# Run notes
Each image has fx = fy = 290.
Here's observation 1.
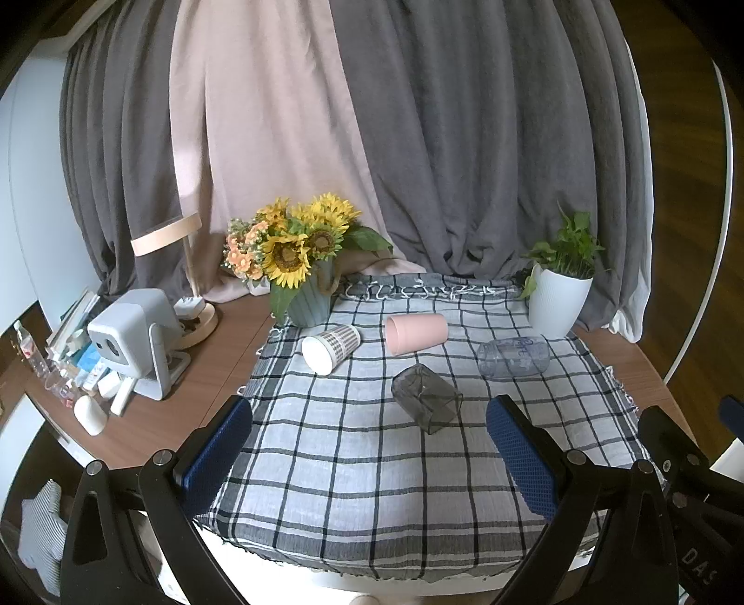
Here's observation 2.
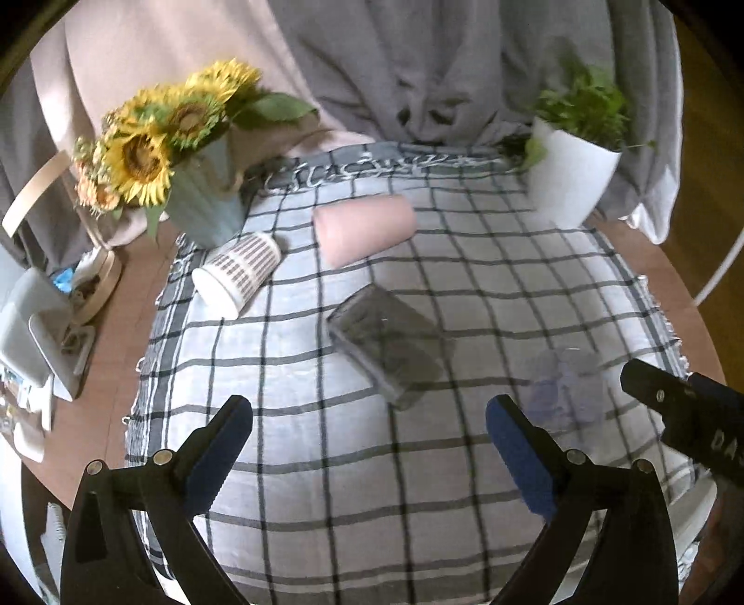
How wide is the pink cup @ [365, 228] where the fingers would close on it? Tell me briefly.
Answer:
The pink cup @ [365, 228]: about 2.7 inches.
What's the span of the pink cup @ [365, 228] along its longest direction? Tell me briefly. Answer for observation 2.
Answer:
About 4.8 inches, I think.
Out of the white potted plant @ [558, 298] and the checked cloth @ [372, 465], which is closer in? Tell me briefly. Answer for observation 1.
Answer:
the checked cloth
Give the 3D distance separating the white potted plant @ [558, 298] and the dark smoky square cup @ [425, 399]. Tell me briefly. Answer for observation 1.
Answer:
It comes to 13.4 inches.
